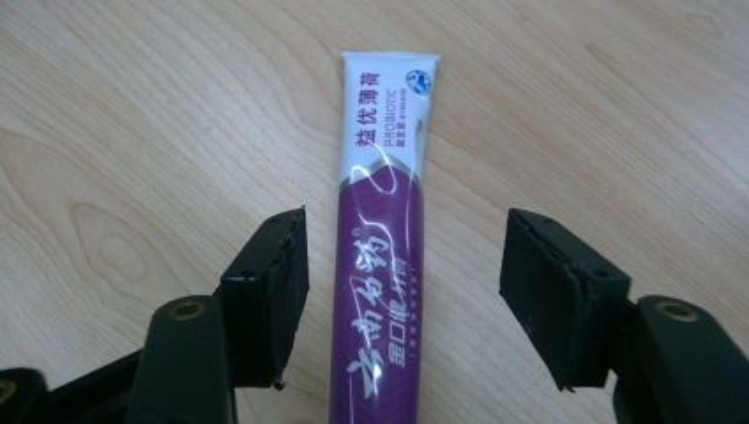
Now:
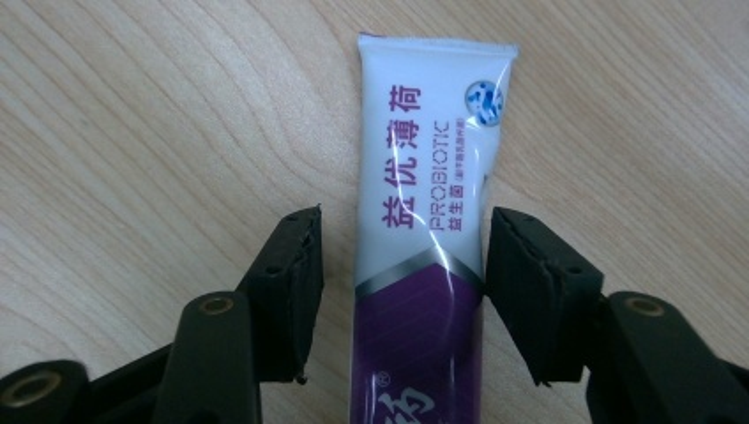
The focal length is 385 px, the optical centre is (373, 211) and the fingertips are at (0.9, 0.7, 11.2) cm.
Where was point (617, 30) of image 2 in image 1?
[506, 49]
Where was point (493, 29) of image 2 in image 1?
[427, 48]
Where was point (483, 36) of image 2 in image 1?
[419, 51]
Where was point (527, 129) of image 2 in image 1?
[451, 105]
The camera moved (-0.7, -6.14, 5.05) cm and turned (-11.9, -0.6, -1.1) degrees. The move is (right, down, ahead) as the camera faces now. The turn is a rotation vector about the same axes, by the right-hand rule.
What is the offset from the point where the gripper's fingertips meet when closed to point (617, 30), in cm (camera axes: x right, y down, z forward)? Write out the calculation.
In image 1: (506, 49)
Lens distortion: small
Corrected for the turn = (506, 49) rotated by (11.9, 0.6, 1.1) degrees = (531, -54)
Shift in x = 531 - 617 = -86 px
Pixels from centre = 531 - 373 = 158 px
Depth = (focal length · move right - pixels from centre · move ahead) / shift = (385 · (-0.7) - 158 · 5.05) / (-86) = (-269.5 - 797.9) / (-86) = -1067.4 / (-86) = 12.4 cm
Right of the camera = (x - centre x) · depth / focal length = (617 - 373) · 12.4 / 385 = 7.9 cm
Down from the camera = (y - centre y) · depth / focal length = (30 - 211) · 12.4 / 385 = -5.8 cm
From the fingertips = (right, down, depth) - fingertips = (7.9, -5.8, 12.4) - (0.9, 0.7, 11.2) = (7.0, -6.5, 1.2) cm
Would the fingertips close on that exact spot? no
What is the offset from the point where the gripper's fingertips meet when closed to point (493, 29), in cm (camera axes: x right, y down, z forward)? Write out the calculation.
In image 1: (427, 48)
Lens distortion: small
Corrected for the turn = (427, 48) rotated by (11.9, 0.6, 1.1) degrees = (442, -56)
Shift in y = -56 - 29 = -85 px
Pixels from centre = -56 - 211 = -267 px
Depth = (focal length · move down - pixels from centre · move ahead) / shift = (385 · (-6.14) - (-267) · 5.05) / (-85) = (-2363.9 - (-1348.35)) / (-85) = -1015.55 / (-85) = 11.9 cm
Right of the camera = (x - centre x) · depth / focal length = (493 - 373) · 11.9 / 385 = 3.7 cm
Down from the camera = (y - centre y) · depth / focal length = (29 - 211) · 11.9 / 385 = -5.6 cm
From the fingertips = (right, down, depth) - fingertips = (3.7, -5.6, 11.9) - (0.9, 0.7, 11.2) = (2.8, -6.3, 0.7) cm
Would the fingertips close on that exact spot? no
